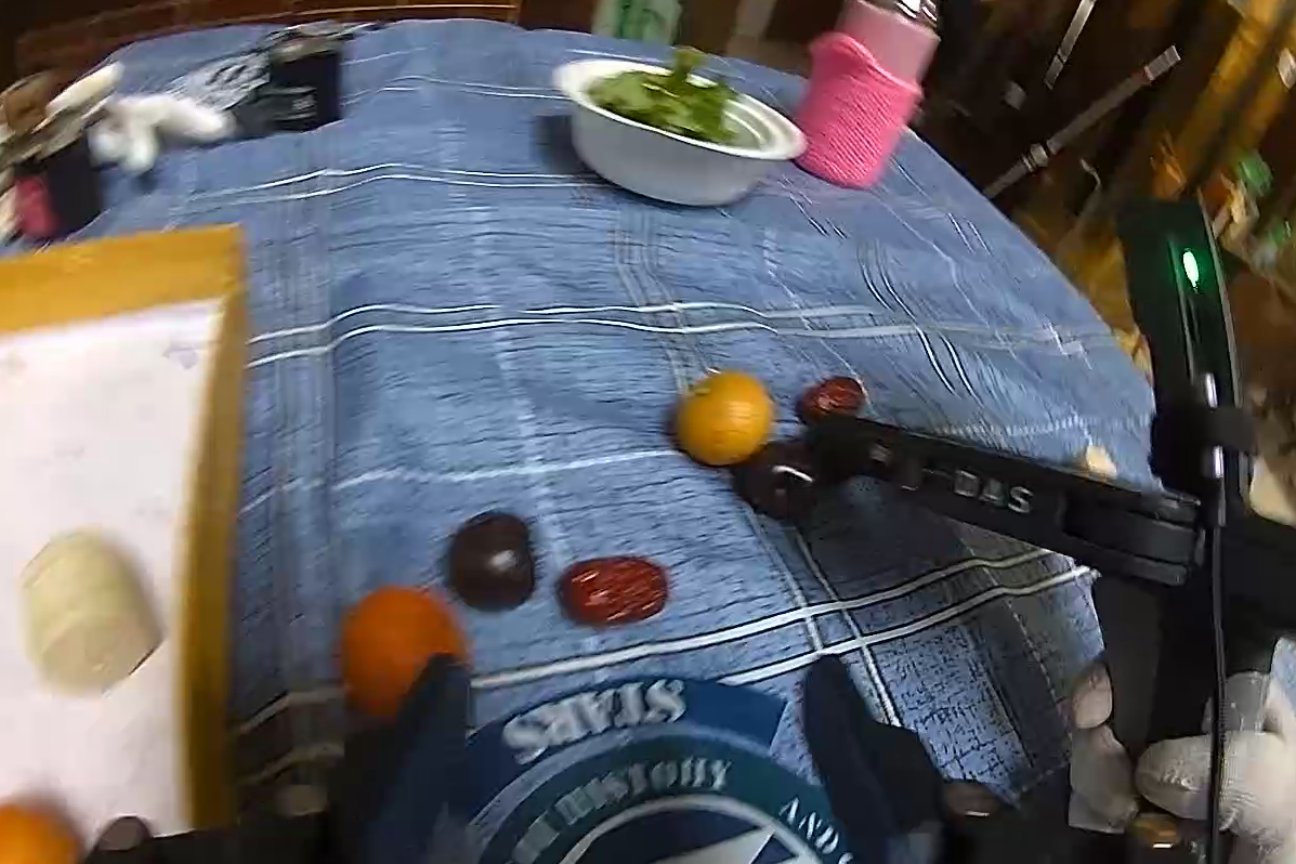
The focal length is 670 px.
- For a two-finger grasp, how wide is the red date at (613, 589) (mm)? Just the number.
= 19
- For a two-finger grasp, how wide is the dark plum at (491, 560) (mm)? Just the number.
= 25
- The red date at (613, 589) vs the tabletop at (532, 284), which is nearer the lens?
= red date
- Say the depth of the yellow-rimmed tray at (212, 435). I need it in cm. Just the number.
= 15.6
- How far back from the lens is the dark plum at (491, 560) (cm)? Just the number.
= 17.2
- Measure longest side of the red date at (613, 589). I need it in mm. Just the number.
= 31
